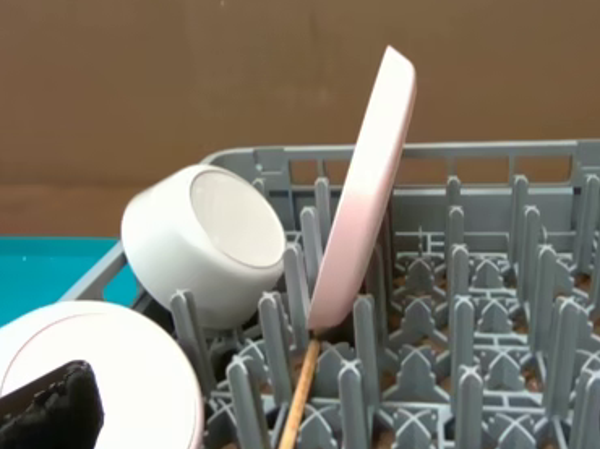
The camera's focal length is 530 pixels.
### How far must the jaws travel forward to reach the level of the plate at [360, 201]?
16.4 cm

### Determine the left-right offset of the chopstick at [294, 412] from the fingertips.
3.2 cm left

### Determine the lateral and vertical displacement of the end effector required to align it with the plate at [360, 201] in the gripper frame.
0.5 cm right, 3.8 cm down

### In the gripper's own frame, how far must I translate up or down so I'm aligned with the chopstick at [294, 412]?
16.0 cm down

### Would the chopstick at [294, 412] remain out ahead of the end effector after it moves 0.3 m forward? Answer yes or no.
No

